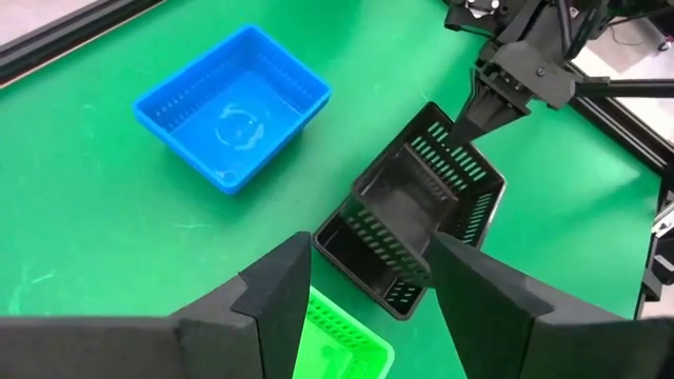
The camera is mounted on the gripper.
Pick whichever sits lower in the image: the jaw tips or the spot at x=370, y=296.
The spot at x=370, y=296
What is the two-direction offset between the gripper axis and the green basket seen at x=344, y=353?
0.6 cm to the left, 19.2 cm down
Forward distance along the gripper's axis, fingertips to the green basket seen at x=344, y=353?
Approximately 14.8 cm
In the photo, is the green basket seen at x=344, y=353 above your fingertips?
No
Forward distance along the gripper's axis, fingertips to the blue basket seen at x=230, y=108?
Approximately 28.5 cm
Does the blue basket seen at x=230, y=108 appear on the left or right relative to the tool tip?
Left
